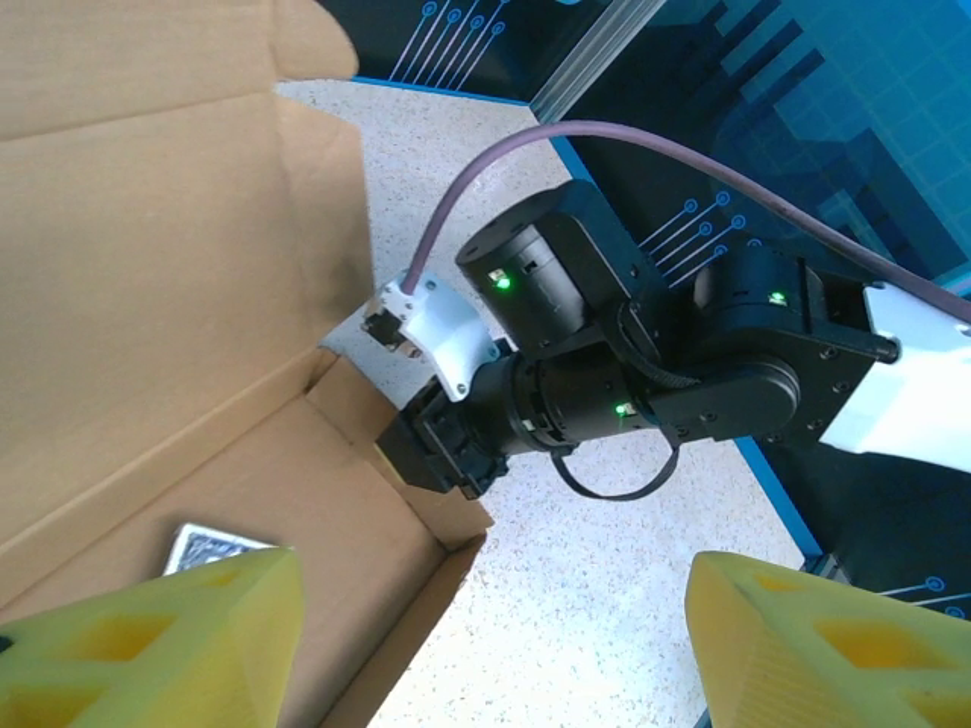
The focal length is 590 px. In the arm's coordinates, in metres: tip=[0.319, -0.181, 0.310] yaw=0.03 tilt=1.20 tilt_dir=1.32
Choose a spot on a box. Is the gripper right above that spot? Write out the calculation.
Box: at (184, 205)
Where the gripper would land: (150, 720)
Offset right in the picture ≈ -0.072 m, after correcting for the viewing angle (in raw pixels, the point is right of the landing spot)
Offset up in the picture ≈ 0.197 m
Picture right, in the arm's axes = (cos(yaw), sin(yaw)) = (cos(0.03), sin(0.03)) = (1.000, 0.030)
Picture up, in the arm's axes = (-sin(yaw), cos(yaw)) = (-0.030, 1.000)
Move = offset right · picture right + offset up · picture up = -0.072 · (1.000, 0.030) + 0.197 · (-0.030, 1.000) = (-0.078, 0.195) m
New position = tip + move = (0.319, -0.181) + (-0.078, 0.195) = (0.241, 0.014) m
Length of the move = √((-0.078)² + 0.195²) = 0.210 m
Lined up (within 0.02 m)? 0.210 ≥ 0.02, so no
